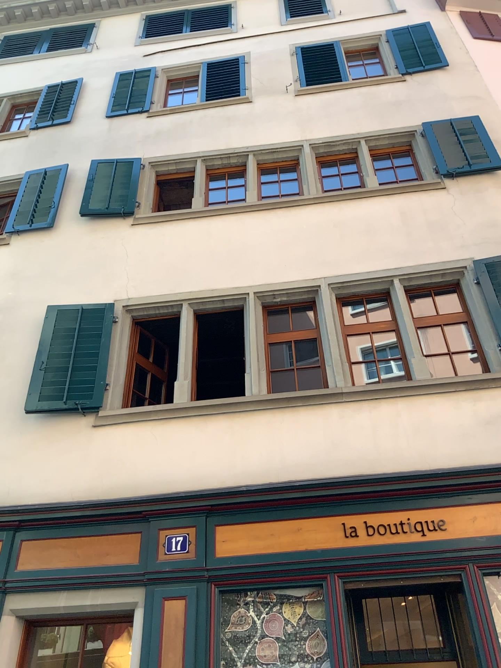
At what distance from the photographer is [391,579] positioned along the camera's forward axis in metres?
4.27

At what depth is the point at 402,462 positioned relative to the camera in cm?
472

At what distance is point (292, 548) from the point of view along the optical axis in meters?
4.46

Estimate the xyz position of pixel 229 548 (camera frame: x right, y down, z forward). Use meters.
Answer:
(-0.18, 1.75, 4.54)

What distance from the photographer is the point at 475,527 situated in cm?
435

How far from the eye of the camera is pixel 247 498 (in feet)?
15.5

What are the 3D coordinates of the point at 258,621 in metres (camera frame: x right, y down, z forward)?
(0.05, 2.27, 4.39)

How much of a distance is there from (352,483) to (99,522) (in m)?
2.18

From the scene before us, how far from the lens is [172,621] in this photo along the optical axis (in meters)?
4.29

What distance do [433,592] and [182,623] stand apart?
192 centimetres

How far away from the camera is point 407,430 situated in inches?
194

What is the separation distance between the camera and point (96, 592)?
4.52 metres

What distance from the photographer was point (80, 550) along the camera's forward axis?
474 centimetres

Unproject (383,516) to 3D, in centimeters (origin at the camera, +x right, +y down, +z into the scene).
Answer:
(106, 148, 449)
